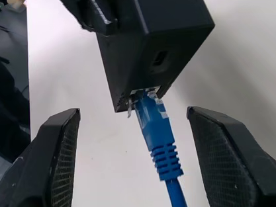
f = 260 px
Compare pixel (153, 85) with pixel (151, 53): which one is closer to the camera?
Pixel (151, 53).
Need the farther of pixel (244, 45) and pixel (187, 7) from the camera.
Pixel (244, 45).
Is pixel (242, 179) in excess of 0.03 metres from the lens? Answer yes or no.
Yes.
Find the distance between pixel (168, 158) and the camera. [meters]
0.092 metres.
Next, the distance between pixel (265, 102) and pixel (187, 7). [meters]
0.162 metres.
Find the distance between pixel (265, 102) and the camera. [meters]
0.208 metres.
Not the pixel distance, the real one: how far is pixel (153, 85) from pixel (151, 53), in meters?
0.022 metres.
